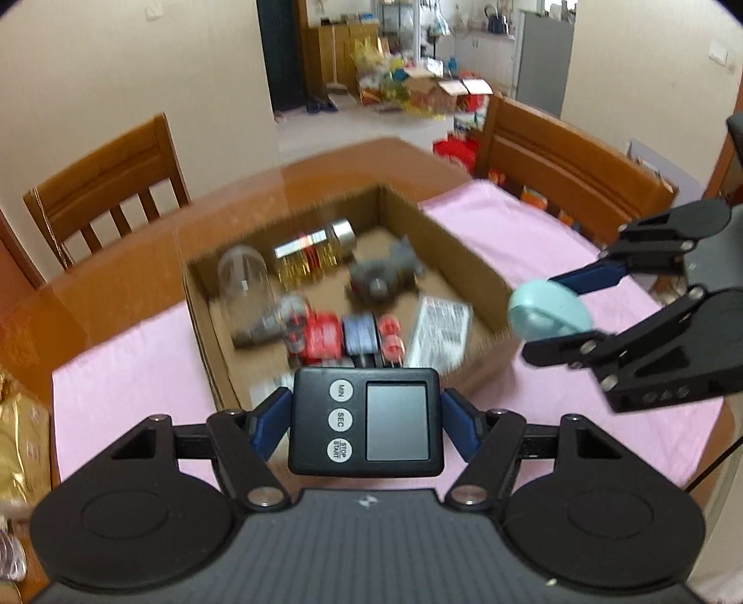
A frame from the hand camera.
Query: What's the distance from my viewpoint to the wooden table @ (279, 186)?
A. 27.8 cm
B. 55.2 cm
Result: B. 55.2 cm
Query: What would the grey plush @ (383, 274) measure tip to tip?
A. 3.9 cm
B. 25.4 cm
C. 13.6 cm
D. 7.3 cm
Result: D. 7.3 cm
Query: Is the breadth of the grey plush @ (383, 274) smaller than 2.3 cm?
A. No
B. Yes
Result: A. No
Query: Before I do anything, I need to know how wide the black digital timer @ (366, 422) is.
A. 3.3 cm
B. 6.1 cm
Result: B. 6.1 cm
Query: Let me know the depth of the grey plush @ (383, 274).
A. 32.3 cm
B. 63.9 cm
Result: A. 32.3 cm
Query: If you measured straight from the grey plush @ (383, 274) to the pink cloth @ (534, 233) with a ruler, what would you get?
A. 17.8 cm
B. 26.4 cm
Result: B. 26.4 cm
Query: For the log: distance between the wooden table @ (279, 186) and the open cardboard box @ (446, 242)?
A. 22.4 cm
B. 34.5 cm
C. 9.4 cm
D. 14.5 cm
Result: B. 34.5 cm
